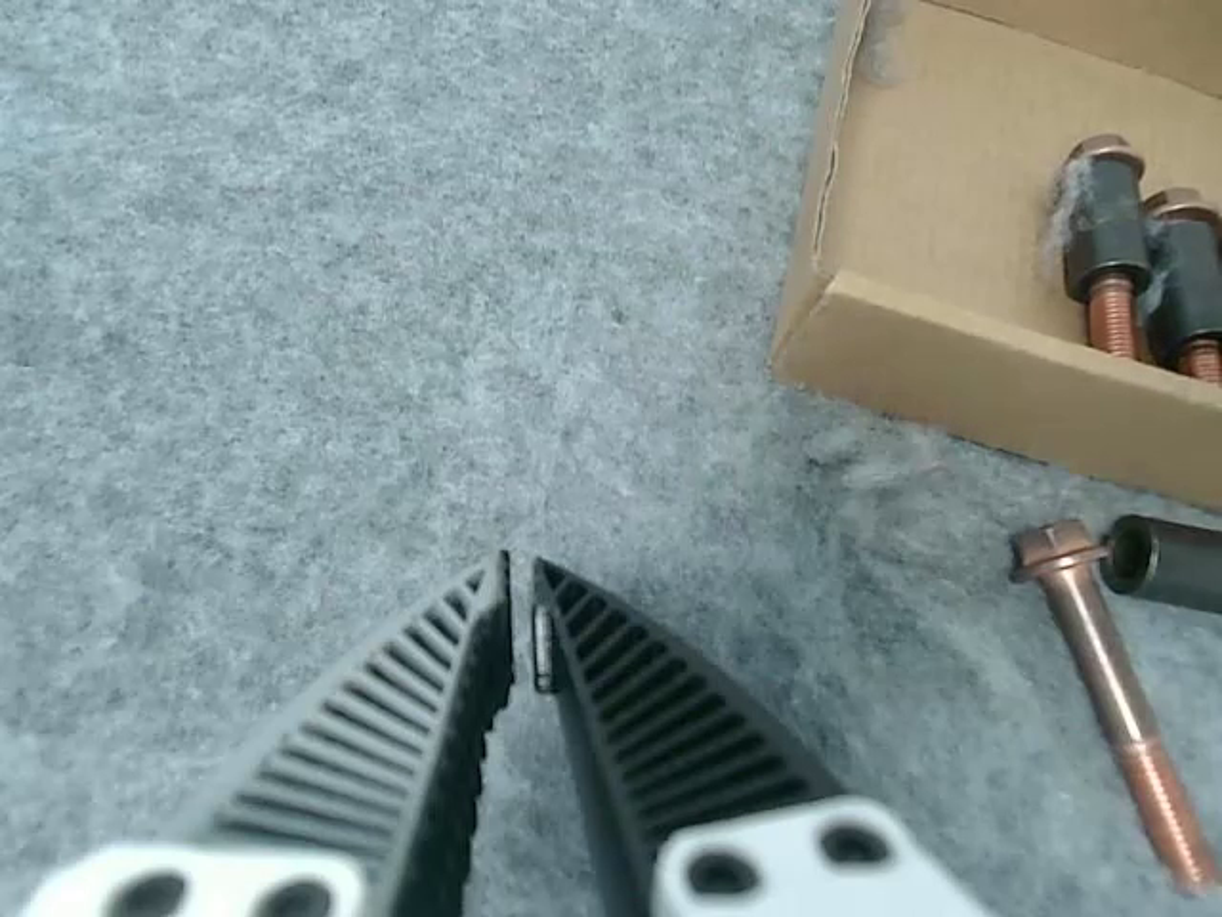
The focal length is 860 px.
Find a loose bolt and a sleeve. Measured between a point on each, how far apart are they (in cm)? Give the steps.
Loose bolt: pixel (1117, 709), depth ≈ 17.4 cm
Sleeve: pixel (1169, 562), depth ≈ 18.1 cm
Difference across the image ≈ 3.2 cm
Depth difference = 18.1 - 17.4 = 0.7 cm
Distance = √(difference across the image² + depth difference²) = √(3.2² + 0.7²) = 3.3 cm
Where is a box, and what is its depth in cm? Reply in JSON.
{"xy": [993, 383], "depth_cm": 17.9}
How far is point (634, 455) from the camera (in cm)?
19.2
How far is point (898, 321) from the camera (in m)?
0.170
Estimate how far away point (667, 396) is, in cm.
20.0
